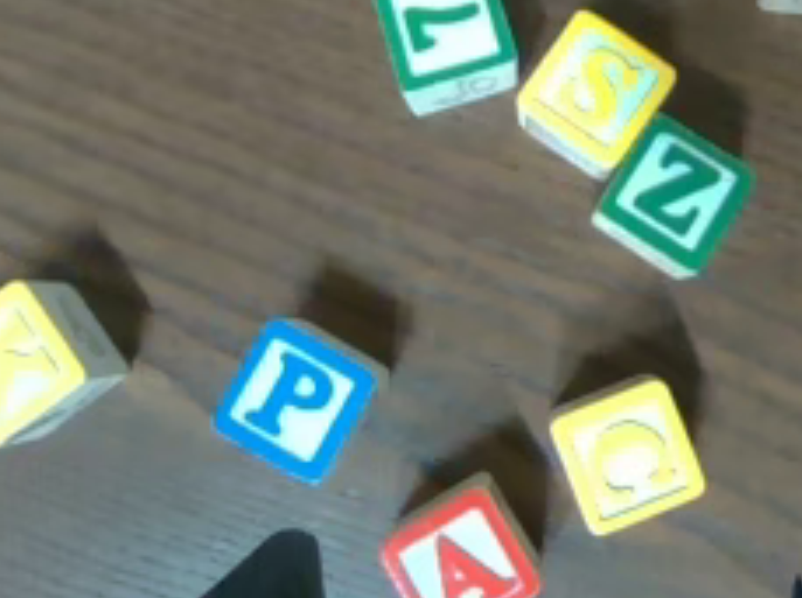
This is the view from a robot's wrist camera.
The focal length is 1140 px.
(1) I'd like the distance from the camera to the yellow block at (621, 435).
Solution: About 27.3 centimetres from the camera.
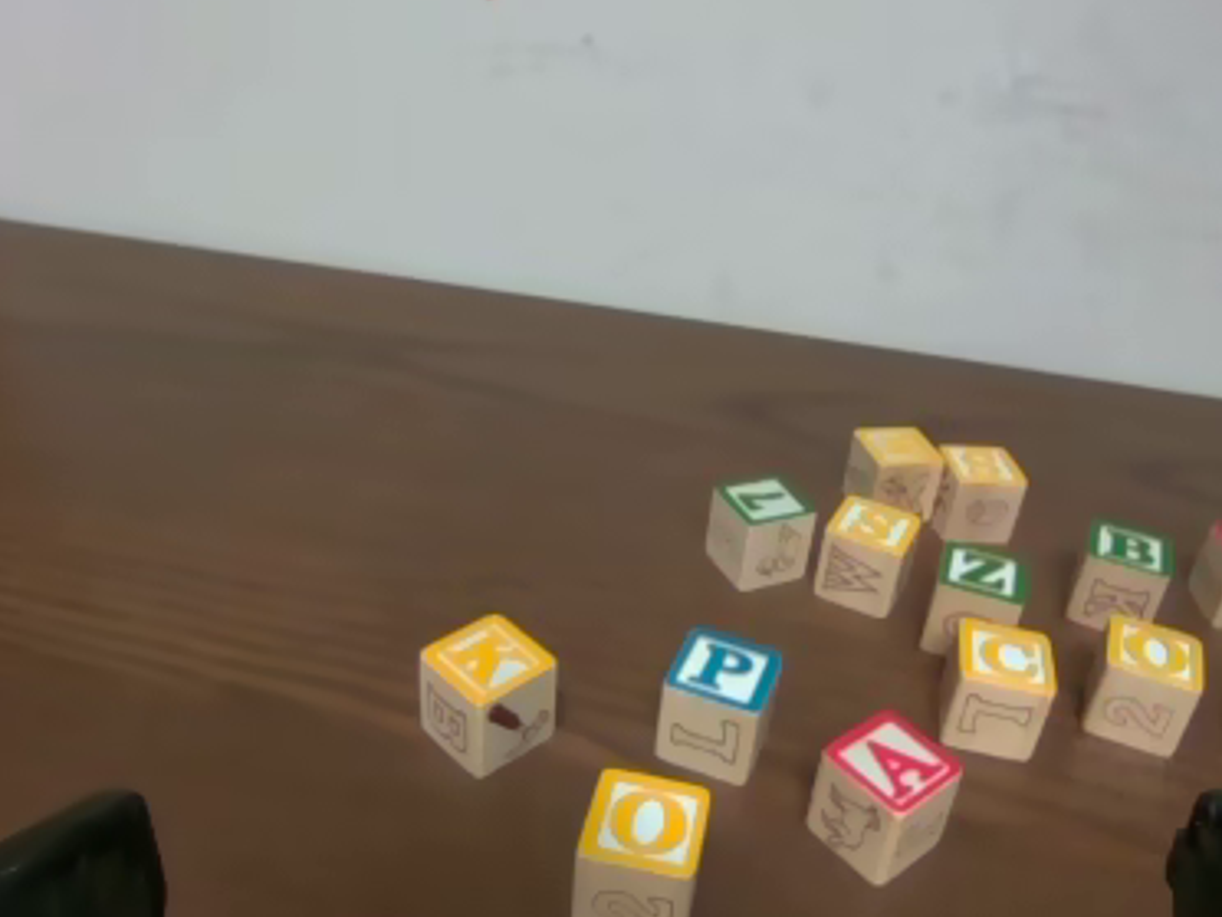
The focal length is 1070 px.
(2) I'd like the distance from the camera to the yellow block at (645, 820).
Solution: About 27.1 centimetres from the camera.
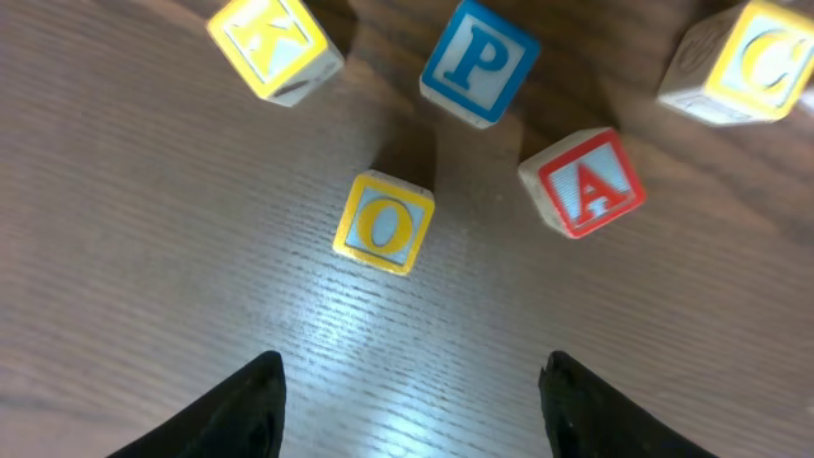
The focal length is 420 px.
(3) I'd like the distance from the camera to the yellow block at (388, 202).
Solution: About 14.6 centimetres from the camera.
